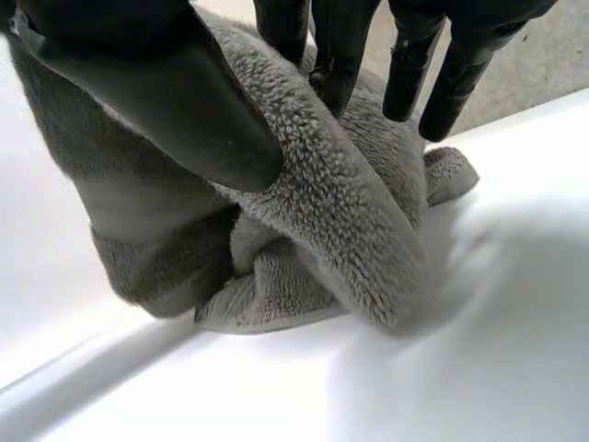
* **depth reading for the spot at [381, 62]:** 704 mm
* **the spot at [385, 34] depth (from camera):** 672 mm
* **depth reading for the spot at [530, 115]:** 497 mm
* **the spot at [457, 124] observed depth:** 645 mm
